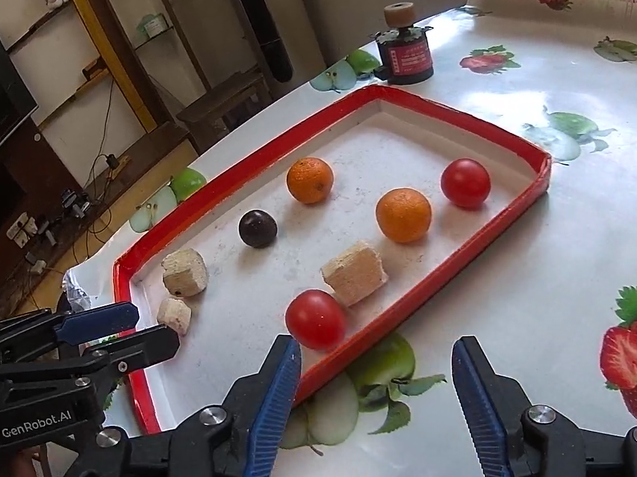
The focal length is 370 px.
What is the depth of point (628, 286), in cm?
17.8
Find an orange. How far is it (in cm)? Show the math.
Position in the image: (402, 213)
Endpoints: (378, 223), (430, 206)
Size in the image = √((430 - 378)² + (223 - 206)²) = 55 px
Real size ≈ 3.4 cm
Distance from the camera = focal length × real size / size in the image = 370 × 3.4 / 55 = 22.9 cm
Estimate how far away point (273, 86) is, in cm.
189.5
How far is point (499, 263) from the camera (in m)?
0.213
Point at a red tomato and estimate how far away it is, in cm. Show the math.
Position in the image: (466, 183)
Endpoints: (448, 165), (483, 200)
Size in the image = √((483 - 448)² + (200 - 165)²) = 49 px
Real size ≈ 3.2 cm
Distance from the camera = focal length × real size / size in the image = 370 × 3.2 / 49 = 24.2 cm
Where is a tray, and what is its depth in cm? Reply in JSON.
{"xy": [382, 139], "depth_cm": 32.0}
